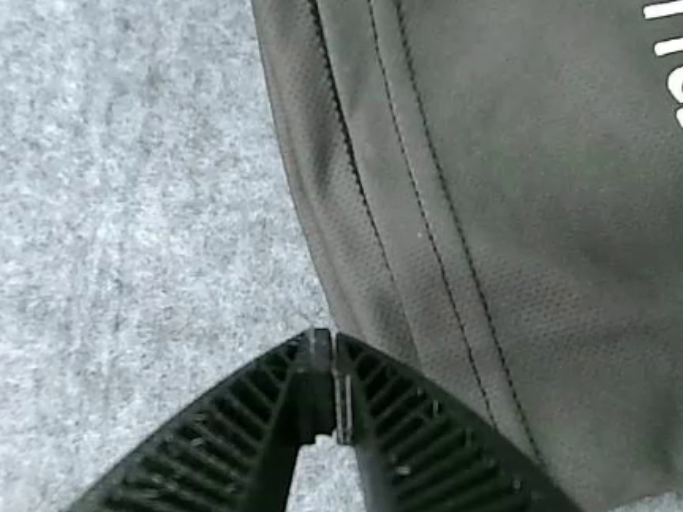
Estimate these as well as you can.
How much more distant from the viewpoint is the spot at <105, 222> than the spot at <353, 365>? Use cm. Approx. 4.9 centimetres
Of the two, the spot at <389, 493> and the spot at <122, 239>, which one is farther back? The spot at <122, 239>
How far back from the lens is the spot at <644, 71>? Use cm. Approx. 15.0 centimetres
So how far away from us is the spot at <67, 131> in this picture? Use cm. Approx. 16.8 centimetres
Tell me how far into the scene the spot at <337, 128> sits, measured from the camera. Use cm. Approx. 16.0 centimetres
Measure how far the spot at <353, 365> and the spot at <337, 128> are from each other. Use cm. Approx. 6.2 centimetres
